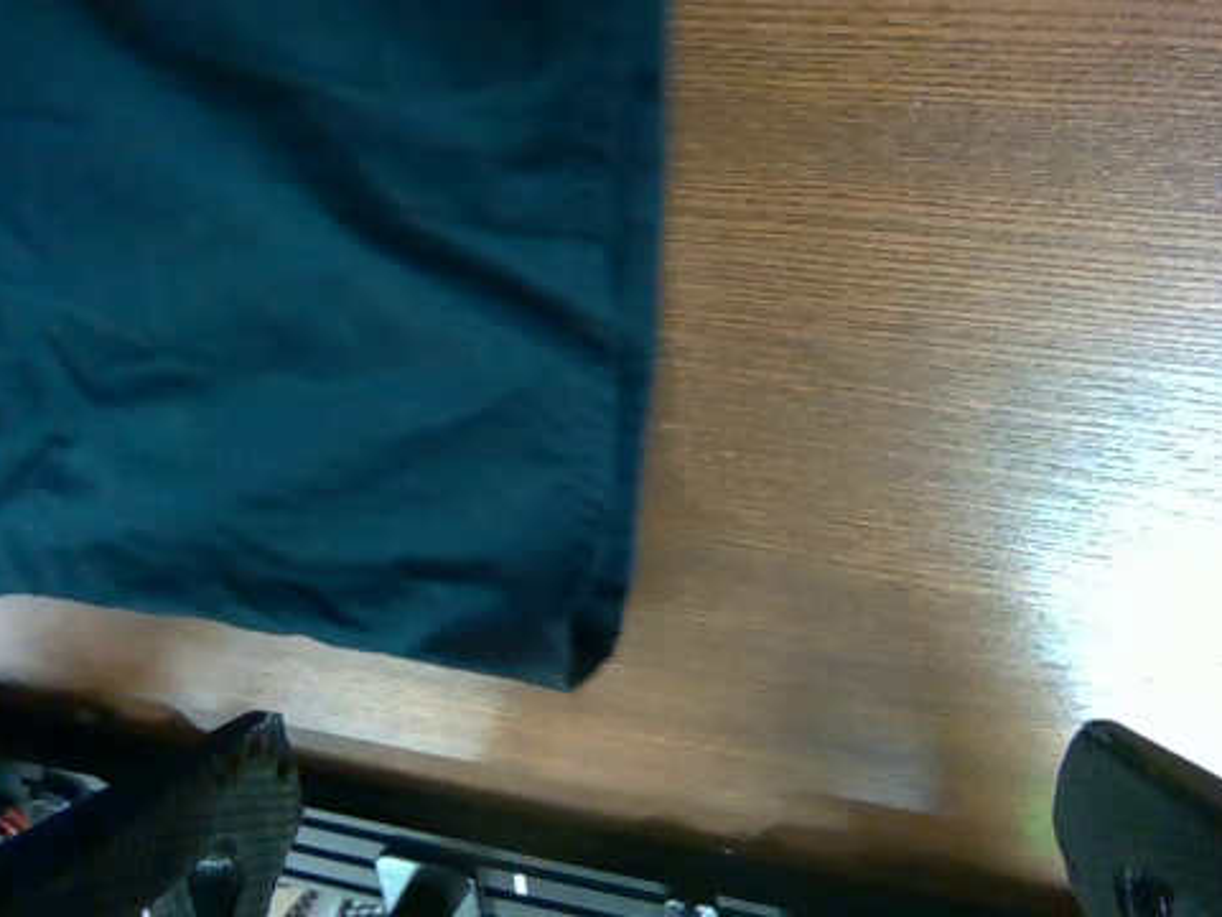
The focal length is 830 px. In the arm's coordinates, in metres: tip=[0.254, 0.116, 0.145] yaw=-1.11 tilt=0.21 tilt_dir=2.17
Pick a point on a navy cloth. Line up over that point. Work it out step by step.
Navy cloth: at (263, 230)
Spot straight below the gripper: (797, 340)
Offset right in the picture ≈ -0.164 m
Offset up in the picture ≈ 0.023 m
Picture right, in the arm's axes = (cos(yaw), sin(yaw)) = (cos(-1.11), sin(-1.11)) = (0.445, -0.896)
Picture up, in the arm's axes = (-sin(yaw), cos(yaw)) = (0.896, 0.445)
Move = offset right * picture right + offset up * picture up = -0.164 * (0.445, -0.896) + 0.023 * (0.896, 0.445) = (-0.052, 0.157) m
Goal = tip + move = (0.254, 0.116) + (-0.052, 0.157) = (0.202, 0.273) m
Distance to move = sqrt((-0.052)^2 + 0.157^2) = 0.165 m
Already lined up (within 0.02 m)? 0.165 >= 0.02, so no
